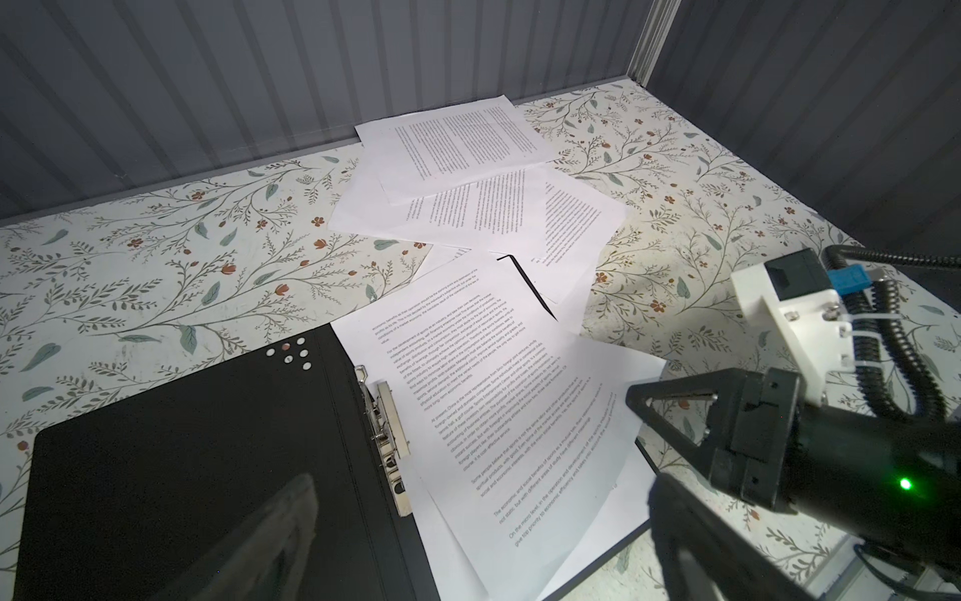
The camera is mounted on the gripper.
For the fingers to line up with the clip, the hand should shift 78 millimeters to the left.
Moving straight along its axis, the tool tip reaches the level of the folder after 141 millimeters.
From the hand's current position, the folder is to the left.
The axial distance from the jaws to the clip is 161 millimeters.
